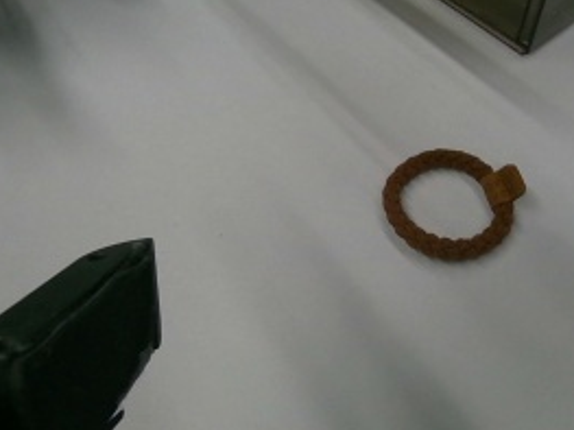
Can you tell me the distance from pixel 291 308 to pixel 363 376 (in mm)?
39

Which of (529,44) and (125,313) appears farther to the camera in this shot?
(529,44)

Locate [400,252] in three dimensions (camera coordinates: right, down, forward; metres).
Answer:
(0.047, 0.015, 0.191)

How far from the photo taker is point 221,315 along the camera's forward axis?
19.6 centimetres

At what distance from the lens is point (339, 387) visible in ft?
0.564

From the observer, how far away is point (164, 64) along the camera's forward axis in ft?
0.902

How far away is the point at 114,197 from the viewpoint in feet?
0.778

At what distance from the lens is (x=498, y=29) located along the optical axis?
233 millimetres

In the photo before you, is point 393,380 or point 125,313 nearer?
point 125,313

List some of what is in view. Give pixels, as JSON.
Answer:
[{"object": "ring", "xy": [448, 206]}]

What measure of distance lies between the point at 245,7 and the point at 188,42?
40 mm

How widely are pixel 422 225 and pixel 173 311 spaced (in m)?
0.109

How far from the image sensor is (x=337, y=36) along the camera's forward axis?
0.258 metres

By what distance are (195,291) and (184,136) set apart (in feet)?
0.277

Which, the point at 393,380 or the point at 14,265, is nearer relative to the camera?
the point at 393,380

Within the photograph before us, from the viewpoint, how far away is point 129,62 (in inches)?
11.10

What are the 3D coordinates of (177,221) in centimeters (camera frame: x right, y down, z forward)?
(-4.9, 0.3, 22.2)

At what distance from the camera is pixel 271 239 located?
208 mm
